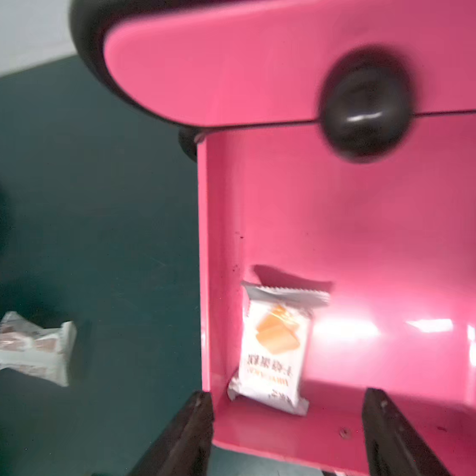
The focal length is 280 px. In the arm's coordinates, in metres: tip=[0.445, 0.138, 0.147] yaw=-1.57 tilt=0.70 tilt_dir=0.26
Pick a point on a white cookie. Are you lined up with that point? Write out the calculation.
White cookie: pixel (273, 348)
Going straight down, the gripper lands at: (309, 363)
Offset right in the image ≈ -0.021 m
Offset up in the image ≈ 0.010 m
Image right, in the arm's axes = (cos(yaw), sin(yaw)) = (cos(-1.57), sin(-1.57)) = (0.001, -1.000)
Image up, in the arm's axes = (-sin(yaw), cos(yaw)) = (1.000, 0.001)
Move = offset right * image right + offset up * image up = -0.021 * (0.001, -1.000) + 0.010 * (1.000, 0.001) = (0.010, 0.021) m
New position = tip + move = (0.445, 0.138) + (0.010, 0.021) = (0.455, 0.159) m
Length of the move = sqrt(0.010^2 + 0.021^2) = 0.023 m
Lined up (within 0.02 m)? 0.023 >= 0.02, so no
